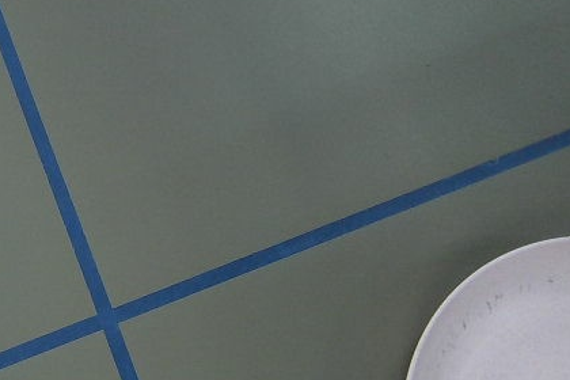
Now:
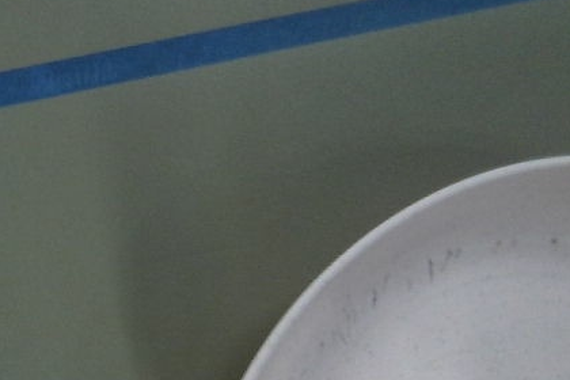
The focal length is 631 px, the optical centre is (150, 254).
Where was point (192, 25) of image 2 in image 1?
[349, 210]
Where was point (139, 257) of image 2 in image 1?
[346, 318]
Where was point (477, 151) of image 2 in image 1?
[502, 243]
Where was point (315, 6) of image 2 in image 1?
[405, 191]
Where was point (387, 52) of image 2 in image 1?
[445, 205]
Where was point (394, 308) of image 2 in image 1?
[475, 324]
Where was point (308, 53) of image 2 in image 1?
[406, 213]
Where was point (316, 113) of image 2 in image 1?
[417, 239]
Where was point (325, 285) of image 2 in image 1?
[438, 316]
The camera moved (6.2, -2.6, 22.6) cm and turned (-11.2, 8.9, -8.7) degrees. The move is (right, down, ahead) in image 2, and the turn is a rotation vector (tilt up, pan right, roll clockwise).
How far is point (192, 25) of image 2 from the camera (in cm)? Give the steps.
Same point in image 1: (349, 210)
Lens distortion: small
Corrected for the turn = (349, 210) rotated by (11.2, -8.9, 8.7) degrees = (263, 110)
Parallax in y = 110 − 25 = 85 px
Pixels from centre = 110 − 254 = -144 px
Depth = (focal length × move down − pixels from centre × move ahead) / parallax = (631 × (-2.6) − (-144) × 22.6) / 85 = (-1640.6 − (-3254.4)) / 85 = 1613.8 / 85 = 19.0 cm
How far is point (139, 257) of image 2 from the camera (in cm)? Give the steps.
Same point in image 1: (346, 318)
Lens distortion: small
Corrected for the turn = (346, 318) rotated by (11.2, -8.9, 8.7) degrees = (240, 215)
Parallax in x = 240 − 139 = 101 px
Pixels from centre = 240 − 150 = 90 px
Depth = (focal length × move right − pixels from centre × move ahead) / parallax = (631 × 6.2 − 90 × 22.6) / 101 = (3912.2 − 2034) / 101 = 1878.2 / 101 = 18.6 cm
